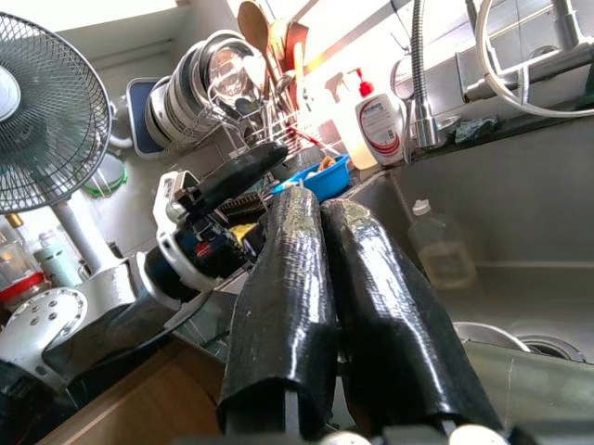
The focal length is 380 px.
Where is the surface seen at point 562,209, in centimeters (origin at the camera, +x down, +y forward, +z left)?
(-0.9, 51.8, -38.6)

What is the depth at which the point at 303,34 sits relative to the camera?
765 mm

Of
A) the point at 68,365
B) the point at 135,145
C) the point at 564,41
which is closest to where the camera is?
the point at 68,365

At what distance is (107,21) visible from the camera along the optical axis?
885 mm

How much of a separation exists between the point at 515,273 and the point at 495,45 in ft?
1.19

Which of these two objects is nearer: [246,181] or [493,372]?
[493,372]

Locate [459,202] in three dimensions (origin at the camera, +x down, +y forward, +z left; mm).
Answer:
(-24, 635, -287)

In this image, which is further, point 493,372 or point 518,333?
point 518,333

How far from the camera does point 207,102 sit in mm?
827

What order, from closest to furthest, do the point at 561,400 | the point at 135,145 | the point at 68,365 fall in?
the point at 561,400, the point at 68,365, the point at 135,145

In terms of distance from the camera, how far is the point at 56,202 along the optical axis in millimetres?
641

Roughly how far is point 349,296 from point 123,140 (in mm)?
1173

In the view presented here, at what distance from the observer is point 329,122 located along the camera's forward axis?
83.3cm

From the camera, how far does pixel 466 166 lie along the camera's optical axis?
0.59 meters

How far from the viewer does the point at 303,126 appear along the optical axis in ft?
2.79

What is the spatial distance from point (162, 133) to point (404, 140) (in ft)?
2.29

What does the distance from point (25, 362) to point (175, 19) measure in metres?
1.02

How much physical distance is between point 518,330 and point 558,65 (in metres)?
0.35

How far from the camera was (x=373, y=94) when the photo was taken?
26.61 inches

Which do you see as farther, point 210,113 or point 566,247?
point 210,113

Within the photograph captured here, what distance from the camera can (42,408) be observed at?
240 mm

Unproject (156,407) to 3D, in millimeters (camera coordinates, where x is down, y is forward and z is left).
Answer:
(337, 630, 247)
